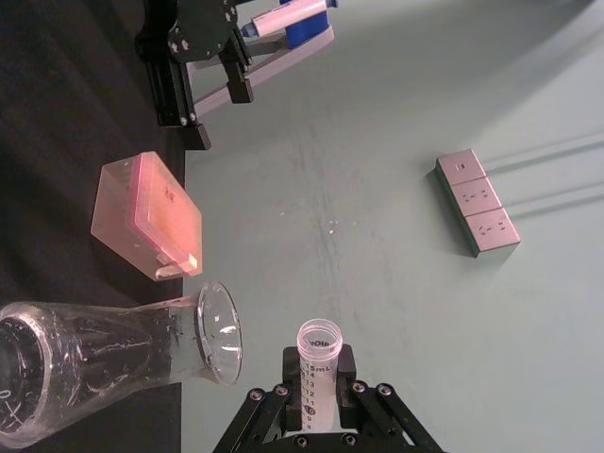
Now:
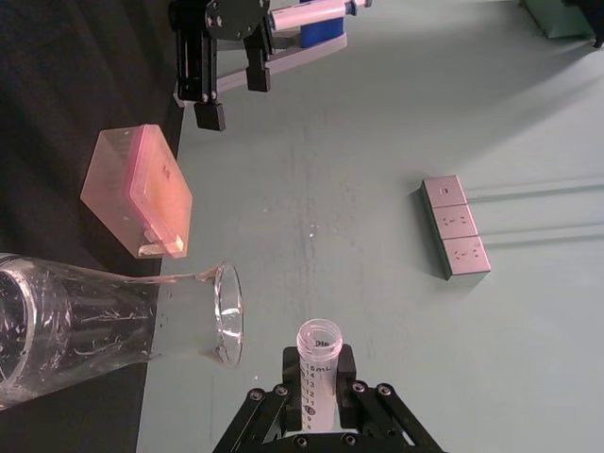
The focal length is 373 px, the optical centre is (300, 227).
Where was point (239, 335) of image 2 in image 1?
[238, 350]
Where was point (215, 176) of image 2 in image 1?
[229, 187]
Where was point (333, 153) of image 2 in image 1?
[342, 146]
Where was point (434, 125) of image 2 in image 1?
[441, 102]
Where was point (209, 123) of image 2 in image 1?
[193, 144]
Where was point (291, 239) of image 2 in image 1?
[311, 238]
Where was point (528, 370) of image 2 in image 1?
[575, 340]
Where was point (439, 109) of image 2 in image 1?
[444, 83]
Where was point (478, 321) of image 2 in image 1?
[513, 296]
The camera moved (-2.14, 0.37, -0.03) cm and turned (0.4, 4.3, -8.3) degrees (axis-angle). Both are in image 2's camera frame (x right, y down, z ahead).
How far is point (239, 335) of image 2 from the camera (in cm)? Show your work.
Match in image 1: (238, 350)
Lens distortion: small
Corrected for the turn = (238, 350) rotated by (-0.4, -4.3, 8.3) degrees = (191, 343)
Parallax in x = 191 - 239 = -48 px
Pixels from centre = 191 - 300 = -109 px
Depth = (focal length × move right - pixels from centre × move ahead) / parallax = (373 × (-2.14) - (-109) × (-0.03)) / (-48) = (-798.22 - 3.27) / (-48) = -801.49 / (-48) = 16.7 cm
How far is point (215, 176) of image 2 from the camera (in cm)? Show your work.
Match in image 1: (229, 187)
Lens distortion: small
Corrected for the turn = (229, 187) rotated by (-0.4, -4.3, 8.3) degrees = (206, 177)
Parallax in x = 206 - 215 = -9 px, too small to triangulate
Estimated depth ≈ 98.2 cm
